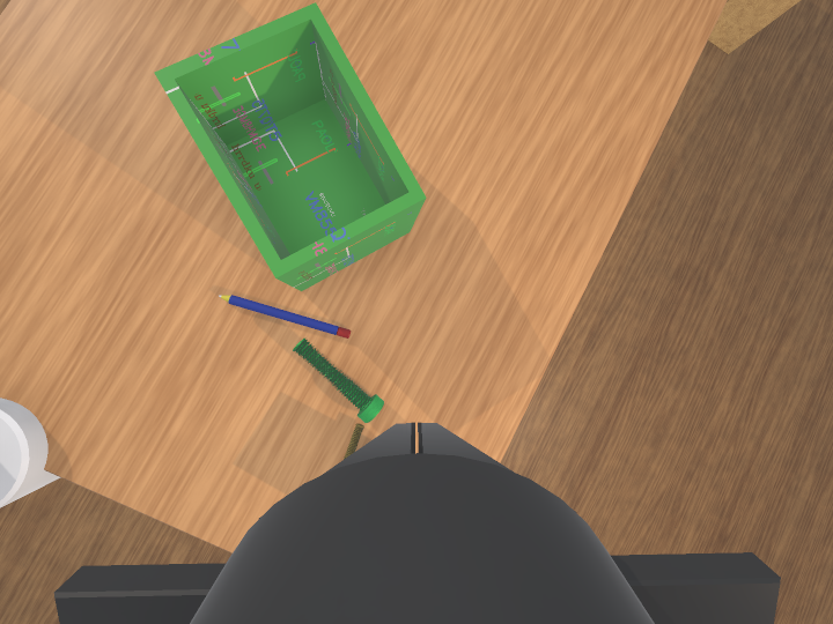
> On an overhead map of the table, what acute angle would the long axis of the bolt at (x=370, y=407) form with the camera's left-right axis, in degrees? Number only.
43
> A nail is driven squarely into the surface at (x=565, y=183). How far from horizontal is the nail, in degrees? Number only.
90
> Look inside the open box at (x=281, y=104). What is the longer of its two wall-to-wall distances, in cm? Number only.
13.2
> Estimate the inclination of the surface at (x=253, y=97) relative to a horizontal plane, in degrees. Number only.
90
